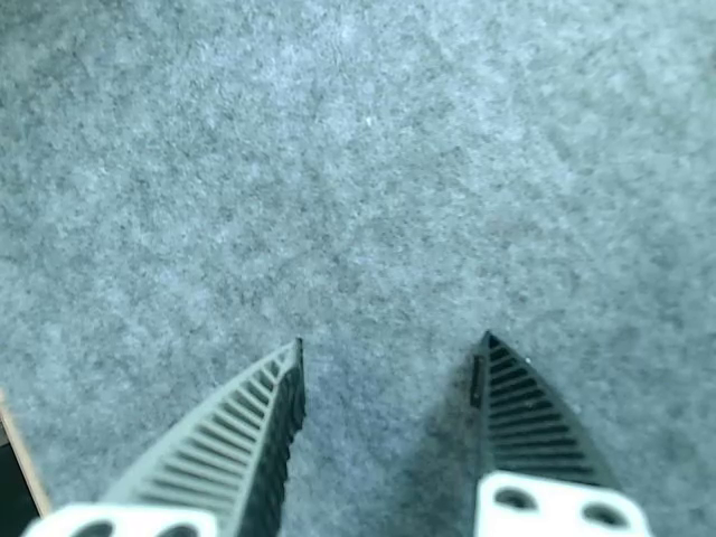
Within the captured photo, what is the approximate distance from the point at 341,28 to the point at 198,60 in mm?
44

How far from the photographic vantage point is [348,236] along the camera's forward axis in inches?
5.77

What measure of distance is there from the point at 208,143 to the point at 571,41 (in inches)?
4.15

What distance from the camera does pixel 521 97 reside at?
5.43 inches

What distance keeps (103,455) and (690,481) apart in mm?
170

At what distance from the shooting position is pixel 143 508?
80 mm

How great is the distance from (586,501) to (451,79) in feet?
0.356

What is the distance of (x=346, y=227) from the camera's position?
0.481ft

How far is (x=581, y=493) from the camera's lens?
0.079 metres

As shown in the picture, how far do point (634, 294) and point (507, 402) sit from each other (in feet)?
0.180

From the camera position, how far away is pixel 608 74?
0.441ft

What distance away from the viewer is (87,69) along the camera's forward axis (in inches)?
6.11

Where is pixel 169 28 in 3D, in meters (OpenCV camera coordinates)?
(-0.055, -0.071, 0.151)

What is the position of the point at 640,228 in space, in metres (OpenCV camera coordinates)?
(0.076, -0.011, 0.135)

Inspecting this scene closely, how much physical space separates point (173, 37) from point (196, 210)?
0.169ft

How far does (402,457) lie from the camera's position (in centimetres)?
14.6

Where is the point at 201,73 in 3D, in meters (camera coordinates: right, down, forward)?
(-0.045, -0.058, 0.151)

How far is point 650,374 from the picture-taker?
13.5 centimetres
